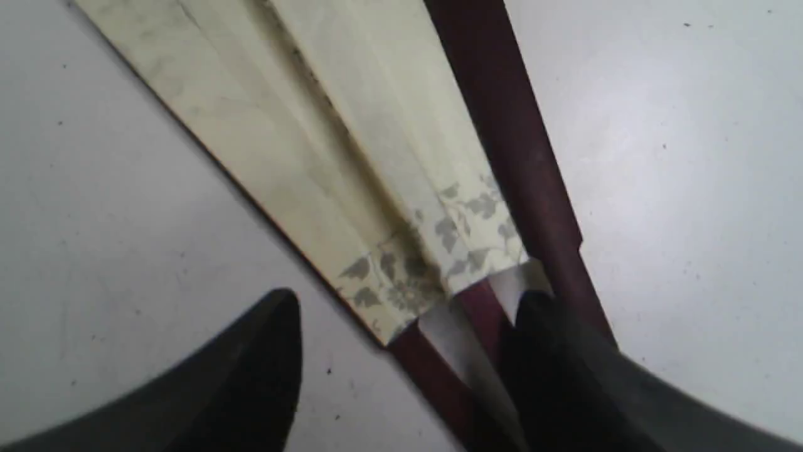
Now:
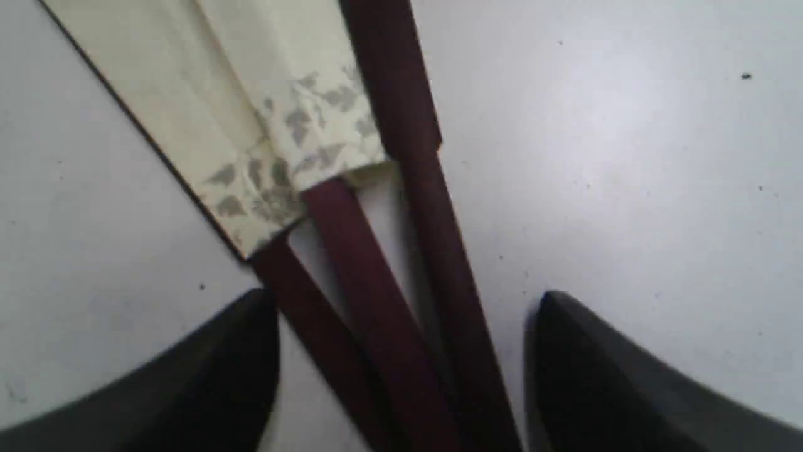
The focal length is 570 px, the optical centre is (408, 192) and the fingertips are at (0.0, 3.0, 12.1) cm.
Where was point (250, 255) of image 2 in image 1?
[389, 342]
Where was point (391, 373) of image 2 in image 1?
out of view
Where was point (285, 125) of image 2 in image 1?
[435, 234]
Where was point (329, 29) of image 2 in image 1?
[464, 141]
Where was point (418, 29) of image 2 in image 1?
[547, 130]
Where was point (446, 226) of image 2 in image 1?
[594, 319]
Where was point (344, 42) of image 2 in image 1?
[478, 152]
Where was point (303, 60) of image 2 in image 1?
[445, 172]
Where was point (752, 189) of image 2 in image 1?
out of view
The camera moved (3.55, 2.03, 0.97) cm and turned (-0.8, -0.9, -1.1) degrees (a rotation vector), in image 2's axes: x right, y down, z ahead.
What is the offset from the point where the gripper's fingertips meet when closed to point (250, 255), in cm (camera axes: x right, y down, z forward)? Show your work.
In image 1: (389, 342)
Lens distortion: small
With the camera's turn undone = (389, 342) rotated by (0.8, 0.9, 1.1) degrees = (395, 333)
Parallax in x = 395 - 250 = 145 px
Pixels from centre = 395 - 408 = -13 px
Depth = (focal length * move right - pixels from centre * move ahead) / parallax = (570 * 3.55 - (-13) * 0.97) / 145 = (2023.5 - (-12.61)) / 145 = 2036.11 / 145 = 14.0 cm
Right of the camera = (x - centre x) * depth / focal length = (250 - 408) * 14.0 / 570 = -3.9 cm
Down from the camera = (y - centre y) * depth / focal length = (255 - 192) * 14.0 / 570 = 1.5 cm
From the fingertips = (right, down, depth) - fingertips = (-3.9, 1.5, 14.0) - (0.0, 3.0, 12.1) = (-3.9, -1.5, 1.9) cm
Would closing now pinch that exact spot? no
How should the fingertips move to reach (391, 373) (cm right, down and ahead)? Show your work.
In image 1: out of view, so can't triangulate
Estimated depth ≈ 12.4 cm
Right of the camera = (x - centre x) * depth / focal length = (391 - 408) * 12.4 / 570 = -0.4 cm
Down from the camera = (y - centre y) * depth / focal length = (373 - 192) * 12.4 / 570 = 3.9 cm
From the fingertips = (right, down, depth) - fingertips = (-0.4, 3.9, 12.4) - (0.0, 3.0, 12.1) = (-0.4, 0.9, 0.3) cm
Would closing now pinch that exact spot? maybe
